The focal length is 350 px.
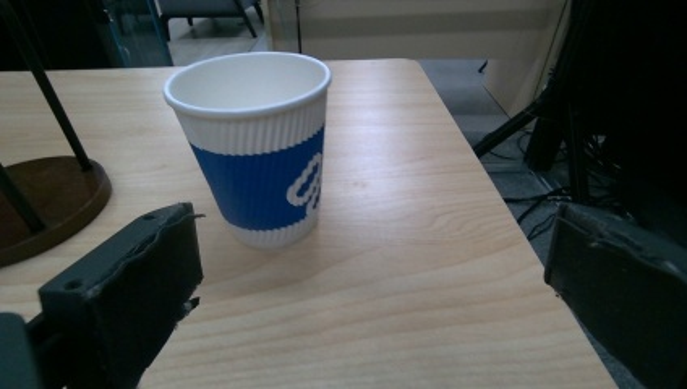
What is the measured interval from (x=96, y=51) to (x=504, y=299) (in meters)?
1.659

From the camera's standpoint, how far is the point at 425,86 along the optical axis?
39.9 cm

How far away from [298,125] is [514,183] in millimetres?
1339

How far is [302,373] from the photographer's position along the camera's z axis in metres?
0.150

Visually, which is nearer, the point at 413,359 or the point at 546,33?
the point at 413,359

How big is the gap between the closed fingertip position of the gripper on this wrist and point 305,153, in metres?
0.071

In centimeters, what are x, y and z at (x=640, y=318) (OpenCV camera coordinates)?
(5.3, 2.2, 6.2)

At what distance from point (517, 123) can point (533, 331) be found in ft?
4.277

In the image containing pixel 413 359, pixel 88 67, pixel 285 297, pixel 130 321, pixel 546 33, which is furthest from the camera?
pixel 546 33

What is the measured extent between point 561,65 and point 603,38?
12.5cm

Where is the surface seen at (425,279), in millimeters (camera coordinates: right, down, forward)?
(44, 46, 187)

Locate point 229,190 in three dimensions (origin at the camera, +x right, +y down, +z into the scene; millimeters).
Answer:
(-57, -2, 176)

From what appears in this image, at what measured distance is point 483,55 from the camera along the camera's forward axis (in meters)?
1.522

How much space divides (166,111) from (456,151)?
11.36 inches

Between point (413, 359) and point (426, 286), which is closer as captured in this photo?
point (413, 359)

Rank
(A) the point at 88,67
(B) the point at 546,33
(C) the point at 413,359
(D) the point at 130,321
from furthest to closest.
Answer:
(B) the point at 546,33 > (A) the point at 88,67 > (C) the point at 413,359 > (D) the point at 130,321

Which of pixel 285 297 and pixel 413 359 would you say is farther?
pixel 285 297

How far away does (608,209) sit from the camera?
1171 mm

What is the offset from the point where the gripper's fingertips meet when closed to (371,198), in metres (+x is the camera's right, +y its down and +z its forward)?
(0.011, -0.003, 0.130)

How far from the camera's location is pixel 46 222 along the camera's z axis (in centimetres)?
21.0

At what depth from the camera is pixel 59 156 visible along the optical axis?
27.0 centimetres

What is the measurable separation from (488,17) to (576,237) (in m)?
1.633

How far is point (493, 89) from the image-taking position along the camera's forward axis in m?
1.957

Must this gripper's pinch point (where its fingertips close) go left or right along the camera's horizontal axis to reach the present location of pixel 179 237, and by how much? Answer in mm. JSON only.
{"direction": "left", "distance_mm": 45}

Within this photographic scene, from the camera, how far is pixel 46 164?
26.2 cm

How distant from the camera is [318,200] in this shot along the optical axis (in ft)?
0.694

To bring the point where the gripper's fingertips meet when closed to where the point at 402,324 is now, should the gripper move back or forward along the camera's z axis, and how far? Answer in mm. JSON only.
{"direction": "forward", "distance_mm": 55}
